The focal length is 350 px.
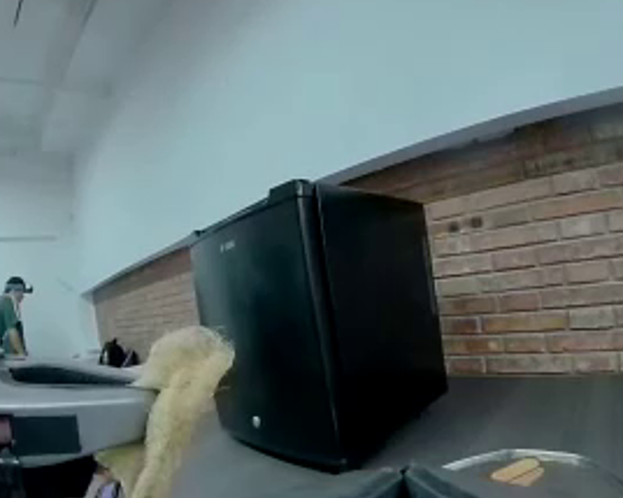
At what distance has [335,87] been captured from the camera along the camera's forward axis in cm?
111.5

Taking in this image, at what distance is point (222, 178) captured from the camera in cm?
157.7

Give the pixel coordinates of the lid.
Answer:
[542, 475]

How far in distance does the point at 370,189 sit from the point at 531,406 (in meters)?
0.84

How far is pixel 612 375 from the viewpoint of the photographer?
600mm

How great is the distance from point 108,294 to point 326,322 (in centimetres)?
360.6

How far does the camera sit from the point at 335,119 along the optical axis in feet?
3.65

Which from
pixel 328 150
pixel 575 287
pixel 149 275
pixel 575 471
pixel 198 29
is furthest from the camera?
pixel 149 275

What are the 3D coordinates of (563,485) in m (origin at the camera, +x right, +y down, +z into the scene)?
(0.317, 0.313, 0.319)

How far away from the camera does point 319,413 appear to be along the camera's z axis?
53.8 centimetres

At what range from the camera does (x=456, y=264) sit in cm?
95.4

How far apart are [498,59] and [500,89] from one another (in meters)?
0.08

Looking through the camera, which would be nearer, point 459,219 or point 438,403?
point 438,403

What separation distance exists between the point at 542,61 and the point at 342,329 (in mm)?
750

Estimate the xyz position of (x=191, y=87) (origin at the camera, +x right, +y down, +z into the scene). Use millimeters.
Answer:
(-644, -835, 1826)

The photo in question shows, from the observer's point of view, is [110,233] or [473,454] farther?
[110,233]

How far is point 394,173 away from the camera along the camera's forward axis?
1121mm

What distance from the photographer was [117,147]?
8.943ft
